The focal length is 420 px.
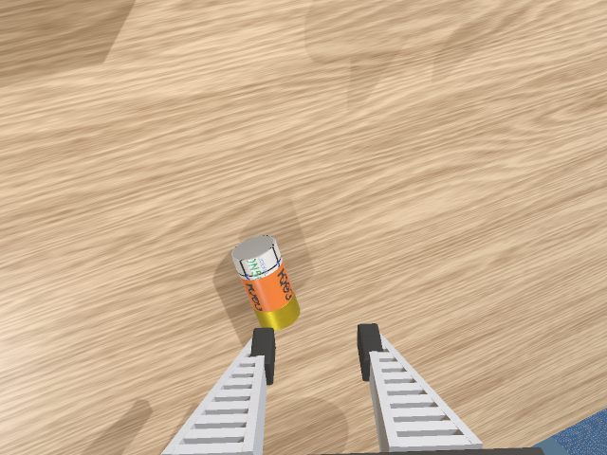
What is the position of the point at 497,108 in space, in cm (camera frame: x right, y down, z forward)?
(12.3, -7.5, 26.6)

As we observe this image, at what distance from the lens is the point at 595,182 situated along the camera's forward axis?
1.039ft

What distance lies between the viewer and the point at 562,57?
0.268m

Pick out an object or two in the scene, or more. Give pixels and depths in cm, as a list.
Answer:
- battery [266, 282]: 22.8 cm

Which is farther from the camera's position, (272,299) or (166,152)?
(272,299)

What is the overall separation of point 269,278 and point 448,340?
0.577ft

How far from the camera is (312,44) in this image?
0.216m

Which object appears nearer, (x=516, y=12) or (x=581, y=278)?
(x=516, y=12)

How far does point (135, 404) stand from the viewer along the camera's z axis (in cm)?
26.0

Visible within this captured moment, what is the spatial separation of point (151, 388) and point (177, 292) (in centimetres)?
6.8

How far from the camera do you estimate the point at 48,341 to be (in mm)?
229

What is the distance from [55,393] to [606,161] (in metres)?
0.402

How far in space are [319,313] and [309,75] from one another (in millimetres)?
149

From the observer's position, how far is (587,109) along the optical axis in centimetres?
28.9

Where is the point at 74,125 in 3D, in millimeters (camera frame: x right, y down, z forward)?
(-107, -48, 196)

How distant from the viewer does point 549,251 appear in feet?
1.076

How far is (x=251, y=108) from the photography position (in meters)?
0.218

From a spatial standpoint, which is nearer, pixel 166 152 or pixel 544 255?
pixel 166 152
